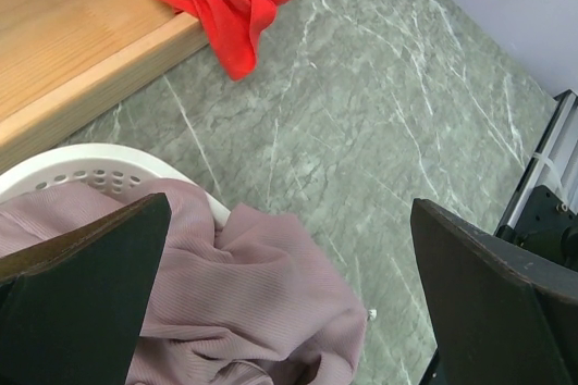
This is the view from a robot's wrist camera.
Q1. A hand reaching in from which edge of the photo is less likely to knock the white basket at (80, 165), right or left?
A1. right

Q2. For someone behind the camera facing the same way, is the white basket at (80, 165) on their left-hand side?
A2. yes

